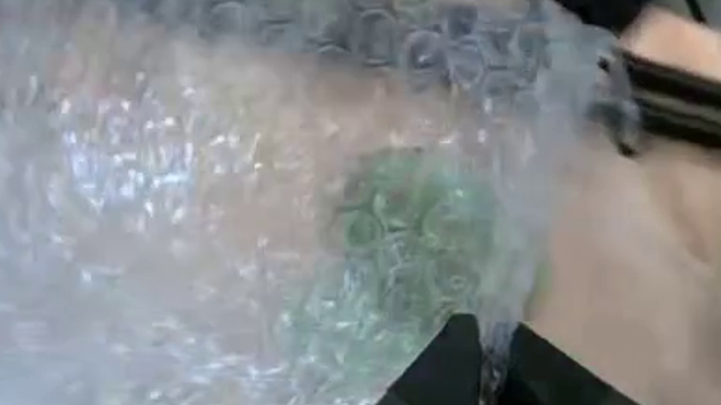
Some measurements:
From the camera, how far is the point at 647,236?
Approx. 16.3 inches

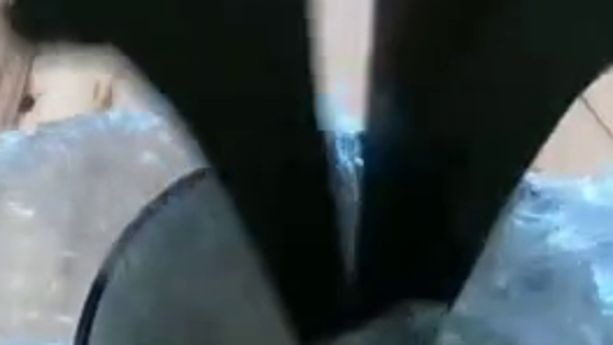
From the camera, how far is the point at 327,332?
Approx. 4.7 inches

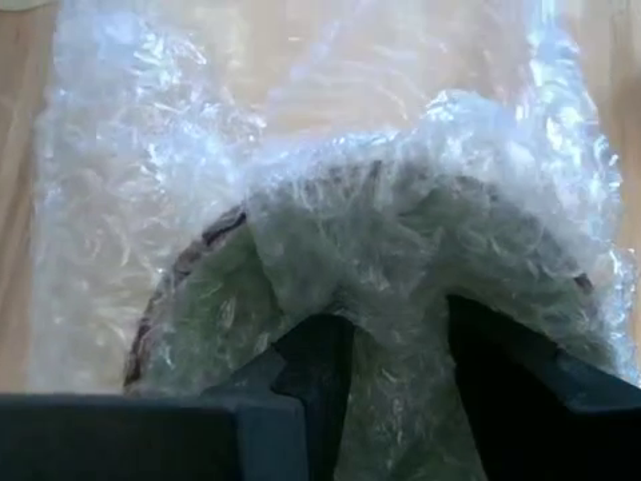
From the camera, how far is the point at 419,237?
Approx. 3.4 inches

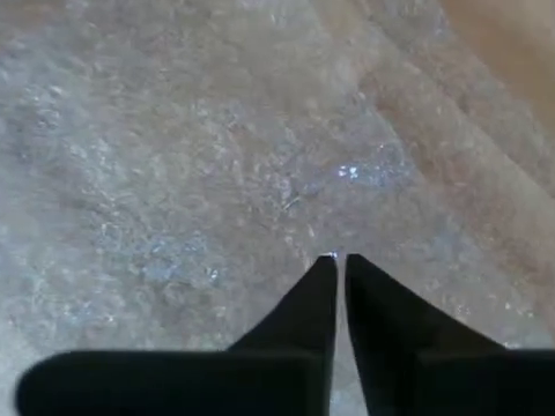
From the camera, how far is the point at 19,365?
Approx. 4.5 inches

